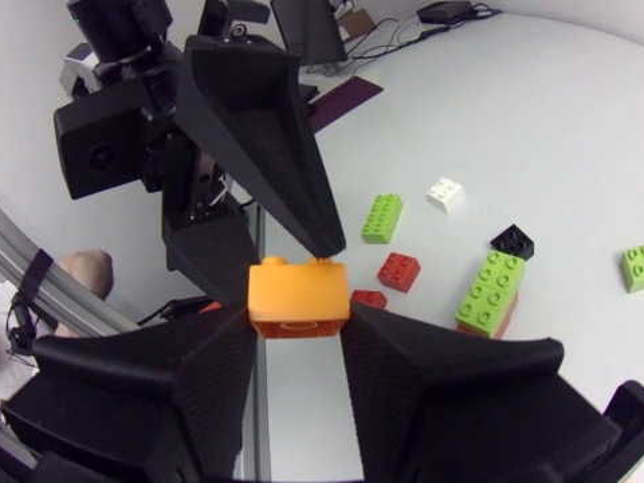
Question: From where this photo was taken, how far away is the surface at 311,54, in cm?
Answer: 97.6 centimeters

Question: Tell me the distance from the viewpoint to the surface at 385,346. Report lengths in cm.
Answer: 6.4 centimeters

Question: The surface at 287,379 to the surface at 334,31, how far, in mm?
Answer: 896 millimeters

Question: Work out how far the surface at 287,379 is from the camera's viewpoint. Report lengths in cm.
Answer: 30.0 centimeters

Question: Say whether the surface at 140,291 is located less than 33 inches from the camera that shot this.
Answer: Nope

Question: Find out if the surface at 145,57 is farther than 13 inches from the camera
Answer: Nope

